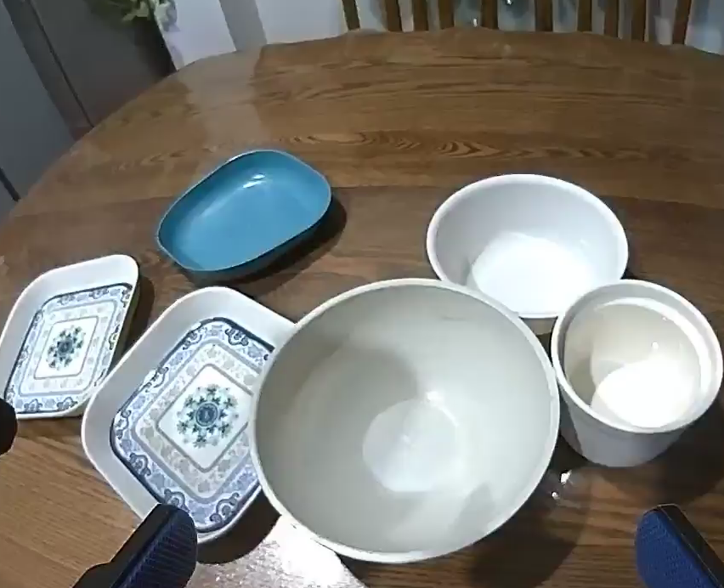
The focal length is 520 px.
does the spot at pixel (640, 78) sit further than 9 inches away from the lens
Yep.
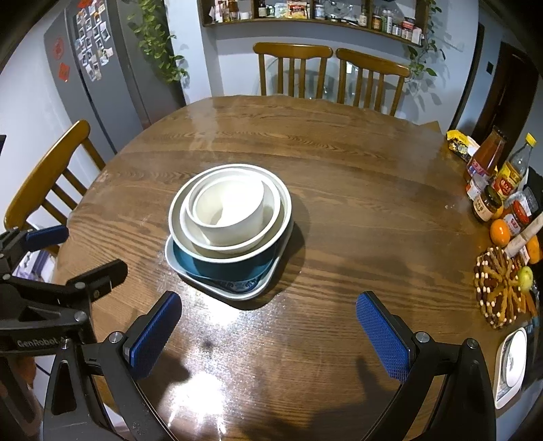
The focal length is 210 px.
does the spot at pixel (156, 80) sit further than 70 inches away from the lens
Nope.
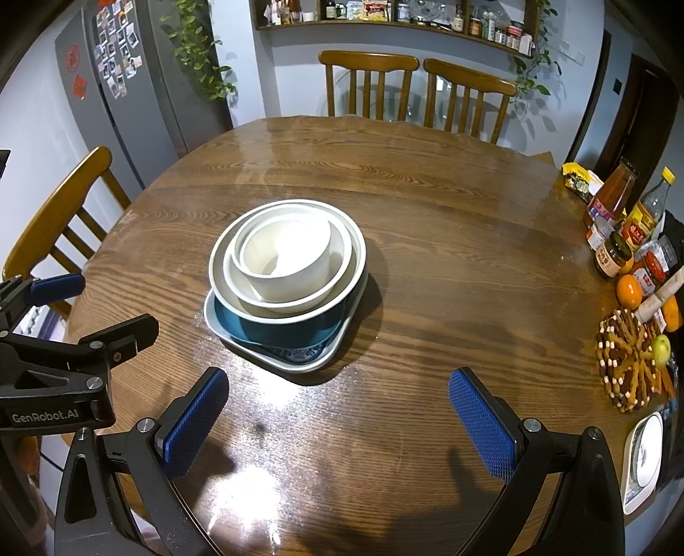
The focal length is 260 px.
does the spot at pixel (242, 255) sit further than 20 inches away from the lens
Nope.
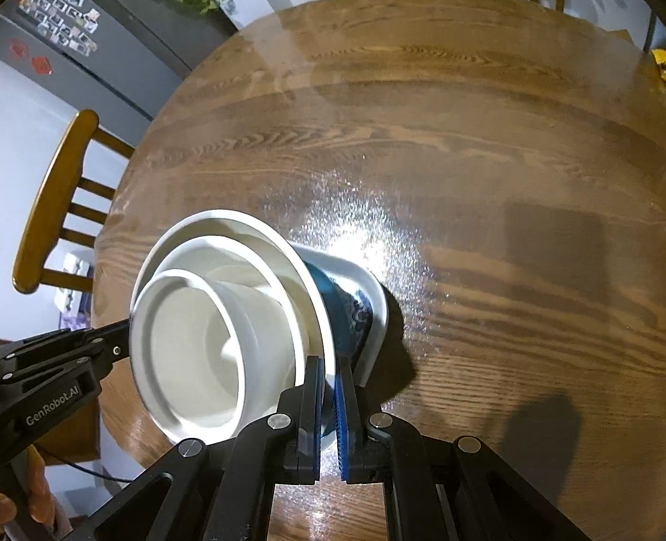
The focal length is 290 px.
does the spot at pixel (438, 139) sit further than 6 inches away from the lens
Yep.
